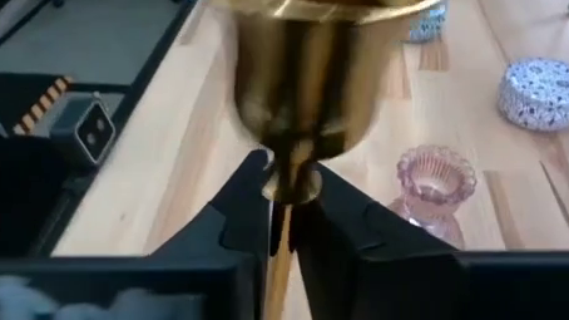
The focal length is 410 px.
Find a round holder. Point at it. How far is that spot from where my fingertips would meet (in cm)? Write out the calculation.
Where the fingertips would meet: at (287, 173), depth ≈ 10.9 cm
Round holder: at (545, 87), depth ≈ 32.2 cm
Ahead = object depth − fingertip depth = 32.2 − 10.9 = 21.3 cm
Right of the fingertips ≈ 22.6 cm
Down from the fingertips ≈ -3.1 cm
Straight-line distance = √(ahead² + right² + down²) = √(21.3² + 22.6² + (-3.1)²) = 31.2 cm
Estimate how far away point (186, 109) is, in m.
0.416
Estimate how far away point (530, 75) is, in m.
0.334
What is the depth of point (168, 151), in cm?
37.5
